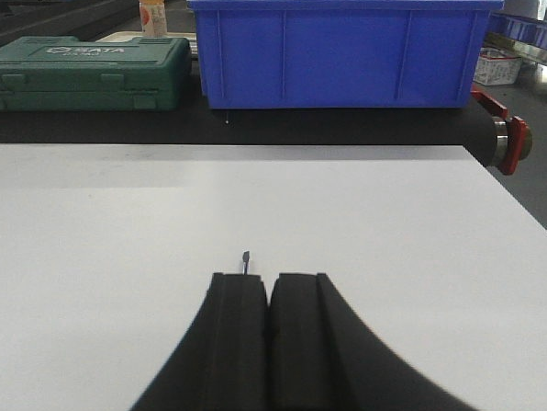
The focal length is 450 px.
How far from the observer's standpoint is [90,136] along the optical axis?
2.411 feet

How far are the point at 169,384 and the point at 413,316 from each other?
356mm

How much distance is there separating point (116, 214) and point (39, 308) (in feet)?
0.522

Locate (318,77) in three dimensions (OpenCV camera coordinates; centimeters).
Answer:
(7.2, -20.6, 72.6)

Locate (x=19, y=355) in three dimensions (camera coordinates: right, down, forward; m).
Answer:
(-0.197, 0.116, 0.360)

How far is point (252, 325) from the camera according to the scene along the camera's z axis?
9.3 centimetres

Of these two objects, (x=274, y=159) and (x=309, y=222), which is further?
(x=274, y=159)

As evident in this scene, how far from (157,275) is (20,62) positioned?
0.521m

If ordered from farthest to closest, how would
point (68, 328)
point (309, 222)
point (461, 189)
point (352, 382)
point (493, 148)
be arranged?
point (493, 148), point (461, 189), point (309, 222), point (68, 328), point (352, 382)

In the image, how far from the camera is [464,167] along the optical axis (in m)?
0.658

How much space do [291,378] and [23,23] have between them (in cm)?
168.4

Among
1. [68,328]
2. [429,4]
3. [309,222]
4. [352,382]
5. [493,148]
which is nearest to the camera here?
[352,382]

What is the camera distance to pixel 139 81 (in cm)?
72.3

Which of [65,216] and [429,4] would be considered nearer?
[65,216]

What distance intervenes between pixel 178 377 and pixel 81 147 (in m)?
0.714

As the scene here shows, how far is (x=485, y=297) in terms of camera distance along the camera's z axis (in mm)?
420

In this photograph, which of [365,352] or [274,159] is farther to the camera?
[274,159]

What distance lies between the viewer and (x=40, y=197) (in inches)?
22.82

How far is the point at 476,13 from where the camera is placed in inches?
26.55

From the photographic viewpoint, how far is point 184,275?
0.444 metres

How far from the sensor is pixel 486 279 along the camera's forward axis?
442mm

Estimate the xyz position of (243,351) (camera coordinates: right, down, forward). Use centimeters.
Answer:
(-0.5, 2.7, 8.5)

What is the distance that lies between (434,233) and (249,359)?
46.5 centimetres
